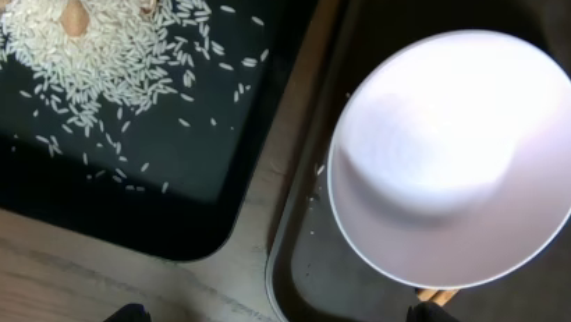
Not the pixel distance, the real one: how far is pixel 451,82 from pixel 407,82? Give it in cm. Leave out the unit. 2.2
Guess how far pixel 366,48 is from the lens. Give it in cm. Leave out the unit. 23.3
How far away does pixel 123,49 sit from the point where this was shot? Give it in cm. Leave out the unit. 22.4
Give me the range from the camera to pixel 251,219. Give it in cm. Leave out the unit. 25.6
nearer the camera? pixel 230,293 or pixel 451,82 pixel 451,82
